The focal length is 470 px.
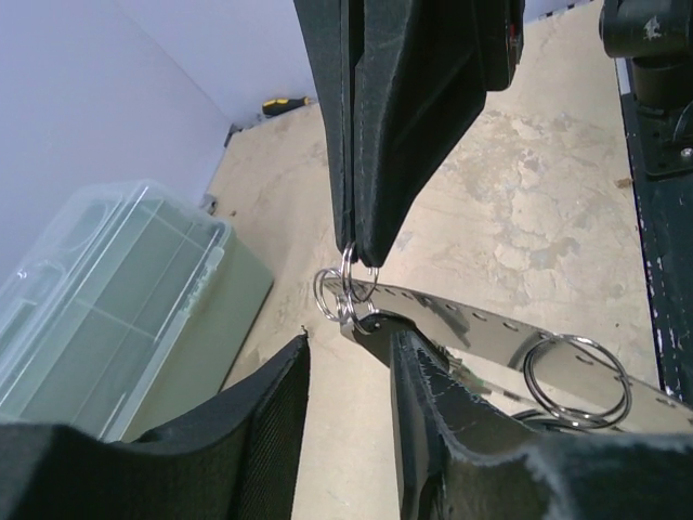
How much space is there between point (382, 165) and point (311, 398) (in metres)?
0.410

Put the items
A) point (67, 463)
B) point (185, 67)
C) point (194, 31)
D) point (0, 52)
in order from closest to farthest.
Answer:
point (67, 463)
point (0, 52)
point (194, 31)
point (185, 67)

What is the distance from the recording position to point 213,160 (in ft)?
3.225

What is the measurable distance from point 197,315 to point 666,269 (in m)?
0.464

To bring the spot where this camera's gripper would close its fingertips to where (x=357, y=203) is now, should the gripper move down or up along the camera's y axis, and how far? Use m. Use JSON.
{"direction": "up", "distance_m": 0.043}

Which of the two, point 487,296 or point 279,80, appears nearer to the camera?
point 487,296

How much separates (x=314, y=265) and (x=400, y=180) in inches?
18.76

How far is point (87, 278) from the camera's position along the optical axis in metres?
0.463

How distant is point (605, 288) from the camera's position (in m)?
0.388

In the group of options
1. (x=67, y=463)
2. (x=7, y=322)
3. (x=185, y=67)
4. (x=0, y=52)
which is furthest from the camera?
(x=185, y=67)

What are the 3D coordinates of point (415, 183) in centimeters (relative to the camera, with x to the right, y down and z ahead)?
(2.4, -2.6, 15.7)

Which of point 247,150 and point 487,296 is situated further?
point 247,150

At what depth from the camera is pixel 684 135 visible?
400mm

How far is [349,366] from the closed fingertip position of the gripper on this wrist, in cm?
35.9

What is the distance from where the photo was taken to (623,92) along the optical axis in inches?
19.18

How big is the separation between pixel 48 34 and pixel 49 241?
386 millimetres

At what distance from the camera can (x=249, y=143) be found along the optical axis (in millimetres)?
922

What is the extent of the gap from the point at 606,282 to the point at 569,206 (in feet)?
0.314

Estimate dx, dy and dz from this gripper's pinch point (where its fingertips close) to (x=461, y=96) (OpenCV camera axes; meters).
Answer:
(0.038, -0.084, 0.015)

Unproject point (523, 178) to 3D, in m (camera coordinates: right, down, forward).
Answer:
(0.197, -0.091, 0.504)

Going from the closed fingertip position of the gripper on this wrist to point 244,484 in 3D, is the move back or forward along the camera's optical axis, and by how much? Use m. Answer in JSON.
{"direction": "back", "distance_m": 0.083}

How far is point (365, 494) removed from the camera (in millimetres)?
411

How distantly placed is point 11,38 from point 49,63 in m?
0.051

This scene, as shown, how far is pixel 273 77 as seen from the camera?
917 millimetres

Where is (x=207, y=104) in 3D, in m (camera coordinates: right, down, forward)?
(-0.286, -0.321, 0.985)

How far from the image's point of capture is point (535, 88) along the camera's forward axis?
570 millimetres

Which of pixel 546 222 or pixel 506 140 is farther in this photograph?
pixel 506 140
